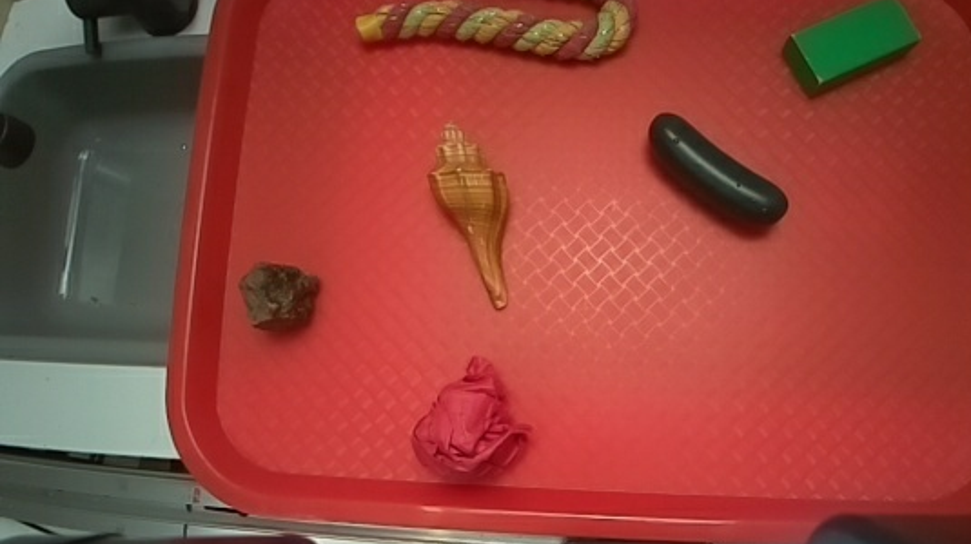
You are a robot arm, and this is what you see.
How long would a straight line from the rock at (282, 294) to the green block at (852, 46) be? It comes to 30.3 cm.
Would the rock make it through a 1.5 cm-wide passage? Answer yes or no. no
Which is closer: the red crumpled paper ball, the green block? Should be the red crumpled paper ball.
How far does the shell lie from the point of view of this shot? About 27.6 cm from the camera.
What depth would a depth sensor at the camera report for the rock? Close to 27.2 cm.
